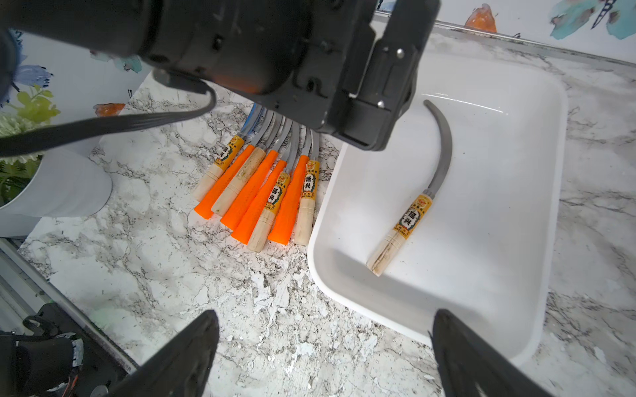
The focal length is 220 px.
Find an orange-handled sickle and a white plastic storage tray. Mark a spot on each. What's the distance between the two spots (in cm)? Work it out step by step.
Orange-handled sickle: at (286, 219), depth ≈ 35.0 cm
White plastic storage tray: at (471, 263), depth ≈ 30.1 cm
Gap across the image ≈ 26.2 cm
Depth gap = 35.0 - 30.1 = 4.9 cm
Total distance = √(gap across the image² + depth gap²) = √(26.2² + 4.9²) = 26.7 cm
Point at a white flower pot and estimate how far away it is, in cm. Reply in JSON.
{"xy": [69, 188], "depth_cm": 36.5}
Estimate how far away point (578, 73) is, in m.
0.360
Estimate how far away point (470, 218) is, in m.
0.317
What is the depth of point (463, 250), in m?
0.306
